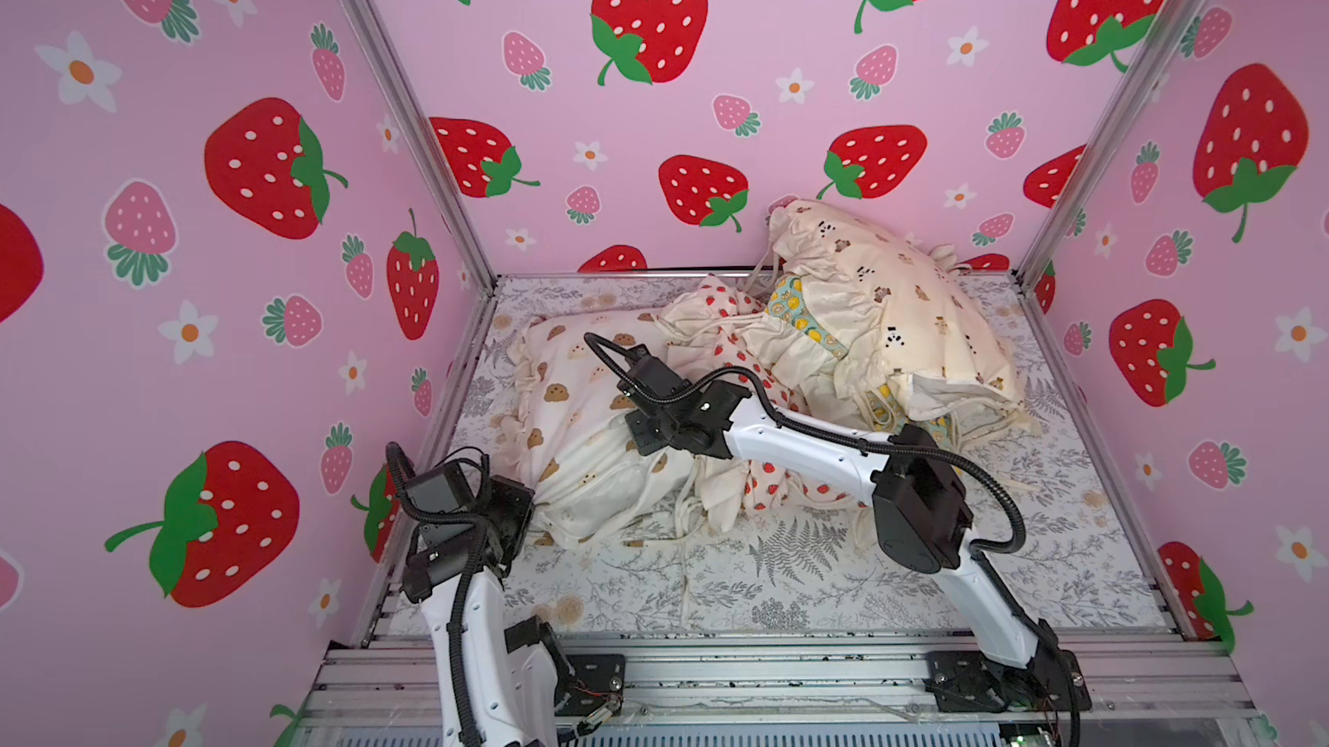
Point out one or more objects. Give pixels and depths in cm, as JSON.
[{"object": "beige animal print pillow", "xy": [911, 322], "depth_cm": 87.2}]
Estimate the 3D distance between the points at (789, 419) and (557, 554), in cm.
48.5
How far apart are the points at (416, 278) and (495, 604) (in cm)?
68.1
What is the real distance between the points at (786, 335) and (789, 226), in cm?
26.8
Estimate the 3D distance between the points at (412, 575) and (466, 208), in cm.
78.8
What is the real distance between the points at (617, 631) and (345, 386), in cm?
52.6
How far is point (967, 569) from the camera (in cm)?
58.3
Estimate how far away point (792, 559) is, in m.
0.864
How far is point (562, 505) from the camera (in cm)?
82.6
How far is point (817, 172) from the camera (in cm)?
109.9
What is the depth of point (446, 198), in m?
1.070
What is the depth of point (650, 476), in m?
0.844
